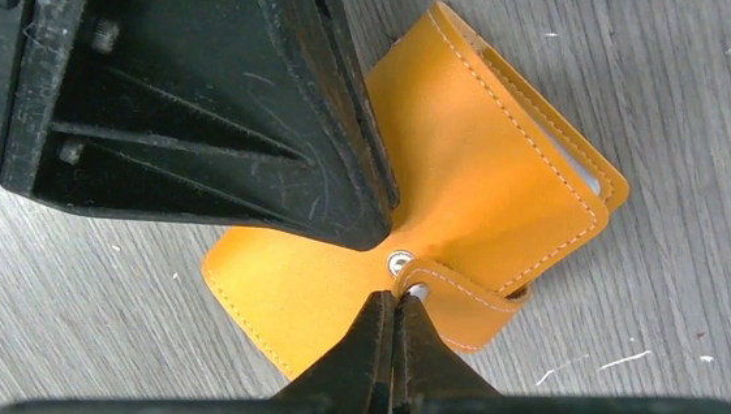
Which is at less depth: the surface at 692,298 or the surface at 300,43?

The surface at 300,43.

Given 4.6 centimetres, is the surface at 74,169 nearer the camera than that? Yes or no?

No.

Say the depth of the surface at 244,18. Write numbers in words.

Nine centimetres.

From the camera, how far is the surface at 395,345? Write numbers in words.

Ten centimetres.

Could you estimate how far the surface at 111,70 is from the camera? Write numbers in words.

Ten centimetres.

